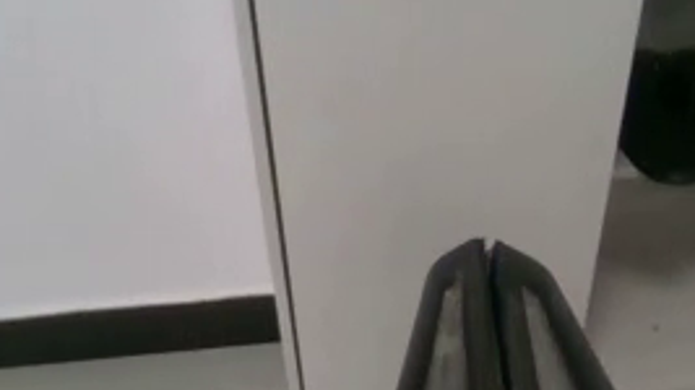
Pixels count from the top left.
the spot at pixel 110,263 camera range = 108.7 cm
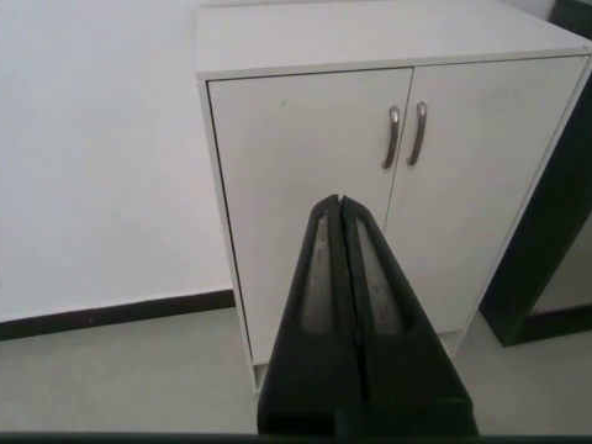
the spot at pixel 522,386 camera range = 109.8 cm
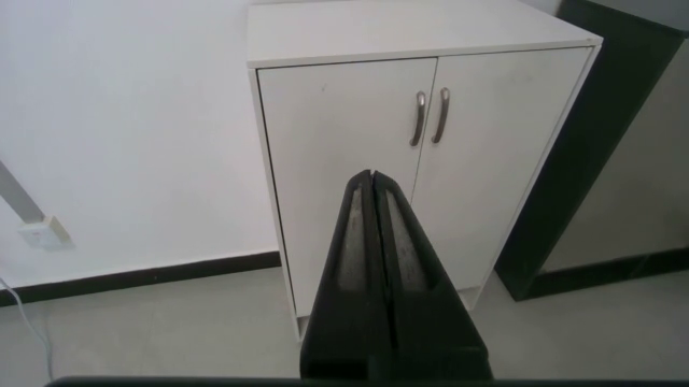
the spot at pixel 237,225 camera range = 112.0 cm
